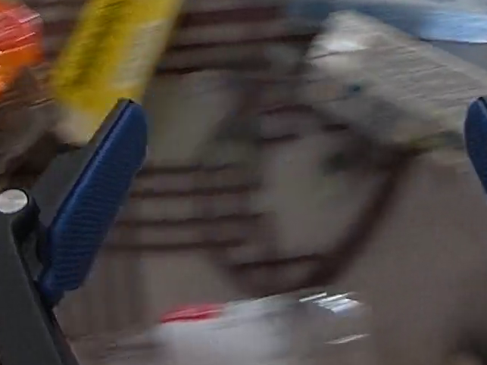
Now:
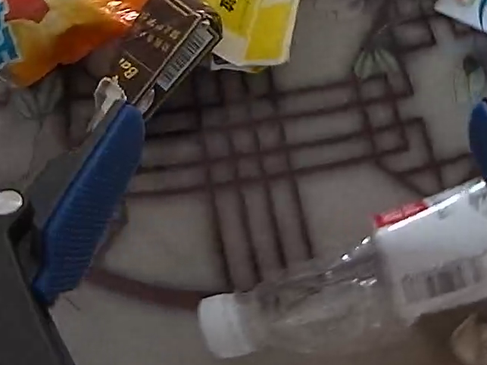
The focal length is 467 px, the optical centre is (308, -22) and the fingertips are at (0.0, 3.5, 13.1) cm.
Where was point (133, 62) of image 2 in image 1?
out of view
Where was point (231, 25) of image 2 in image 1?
[81, 103]
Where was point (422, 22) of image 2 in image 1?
[288, 112]
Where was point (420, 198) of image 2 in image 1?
[234, 297]
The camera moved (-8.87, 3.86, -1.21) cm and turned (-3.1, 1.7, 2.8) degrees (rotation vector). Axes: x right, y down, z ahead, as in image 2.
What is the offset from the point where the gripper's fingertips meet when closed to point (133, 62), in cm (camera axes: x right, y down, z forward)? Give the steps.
Same point in image 1: out of view, so can't triangulate
Estimated depth ≈ 20.7 cm
Right of the camera ≈ -8.2 cm
Down from the camera ≈ 3.9 cm
Offset = (right, down, depth) - fingertips = (-8.2, 3.9, 20.7) - (0.0, 3.5, 13.1) = (-8.2, 0.4, 7.6) cm
Would closing now pinch that exact spot? no
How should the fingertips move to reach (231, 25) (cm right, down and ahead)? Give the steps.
Same point in image 1: (81, 103)
Lens distortion: too large to triangulate
Estimated depth ≈ 24.0 cm
Right of the camera = (x - centre x) × depth / focal length = (231 - 308) × 24.0 / 467 = -4.0 cm
Down from the camera = (y - centre y) × depth / focal length = (25 - (-22)) × 24.0 / 467 = 2.4 cm
Offset = (right, down, depth) - fingertips = (-4.0, 2.4, 24.0) - (0.0, 3.5, 13.1) = (-4.0, -1.1, 10.9) cm
Would closing now pinch that exact spot? no
